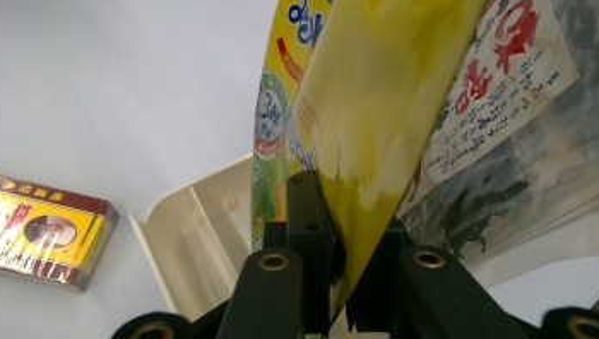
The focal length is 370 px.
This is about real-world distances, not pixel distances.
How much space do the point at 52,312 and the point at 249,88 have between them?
23.6 cm

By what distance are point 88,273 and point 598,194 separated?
271mm

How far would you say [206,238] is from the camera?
0.274 metres

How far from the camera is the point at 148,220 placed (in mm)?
222

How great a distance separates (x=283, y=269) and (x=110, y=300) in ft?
0.750

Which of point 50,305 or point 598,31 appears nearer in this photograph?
point 598,31

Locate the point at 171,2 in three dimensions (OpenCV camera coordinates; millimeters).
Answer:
(-135, -176, 391)

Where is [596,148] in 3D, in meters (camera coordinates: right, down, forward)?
(0.082, -0.006, 0.103)

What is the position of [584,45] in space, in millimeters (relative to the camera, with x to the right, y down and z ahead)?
(84, -36, 110)

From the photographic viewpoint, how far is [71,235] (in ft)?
0.788

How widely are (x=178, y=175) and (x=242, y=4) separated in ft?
0.718

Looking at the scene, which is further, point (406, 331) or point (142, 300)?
point (142, 300)

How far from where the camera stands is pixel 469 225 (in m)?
0.138

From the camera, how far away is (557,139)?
0.372 ft

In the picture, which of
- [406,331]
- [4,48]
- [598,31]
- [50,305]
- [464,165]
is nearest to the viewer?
[406,331]

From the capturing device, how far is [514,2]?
5.97 inches

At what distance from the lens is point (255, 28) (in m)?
0.394

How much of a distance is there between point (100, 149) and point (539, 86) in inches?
11.73

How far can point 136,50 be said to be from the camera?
35.3 cm

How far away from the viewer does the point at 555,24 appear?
0.402ft

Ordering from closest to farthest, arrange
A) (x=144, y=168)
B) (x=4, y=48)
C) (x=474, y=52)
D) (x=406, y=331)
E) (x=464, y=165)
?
(x=406, y=331) < (x=464, y=165) < (x=474, y=52) < (x=144, y=168) < (x=4, y=48)

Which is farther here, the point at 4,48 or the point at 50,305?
the point at 4,48

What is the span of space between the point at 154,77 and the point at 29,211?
0.156m
